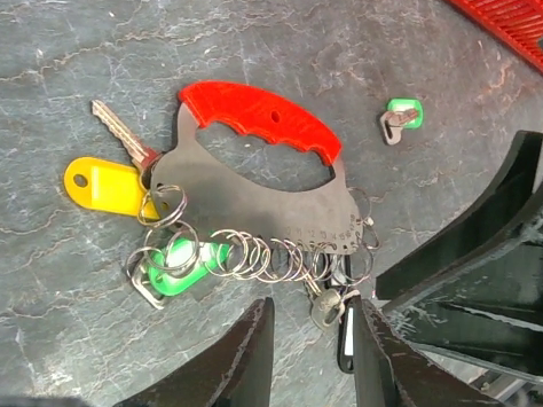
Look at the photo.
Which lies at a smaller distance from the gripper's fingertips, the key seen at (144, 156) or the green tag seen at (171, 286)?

The green tag.

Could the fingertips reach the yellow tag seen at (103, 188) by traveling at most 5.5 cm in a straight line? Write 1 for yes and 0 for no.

0

